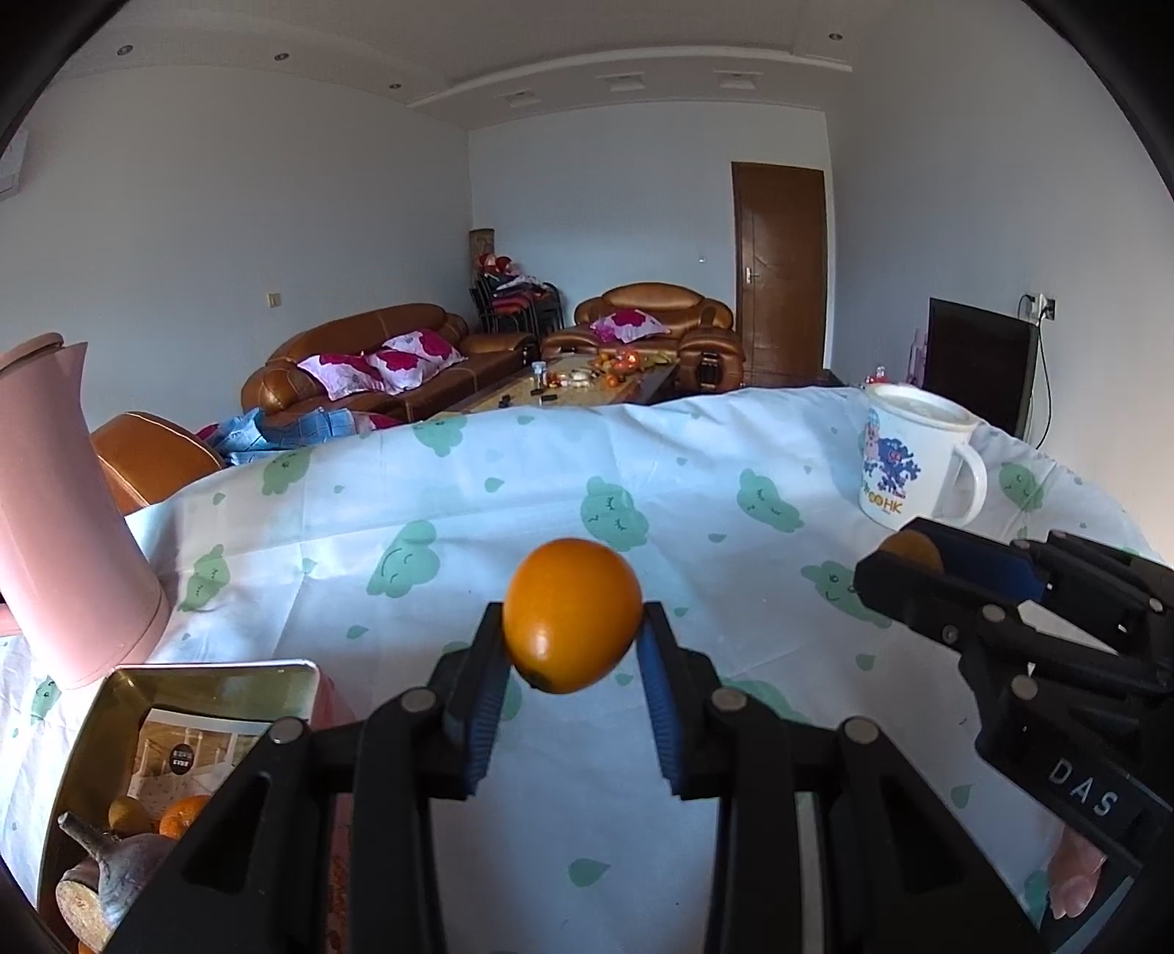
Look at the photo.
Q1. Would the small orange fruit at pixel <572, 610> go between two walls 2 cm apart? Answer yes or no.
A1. No.

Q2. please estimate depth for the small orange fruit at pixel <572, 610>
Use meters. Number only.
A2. 0.098

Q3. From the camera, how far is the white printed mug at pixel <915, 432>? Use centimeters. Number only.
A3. 24.1

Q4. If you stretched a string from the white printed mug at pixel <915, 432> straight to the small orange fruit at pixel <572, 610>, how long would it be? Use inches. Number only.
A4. 11.2

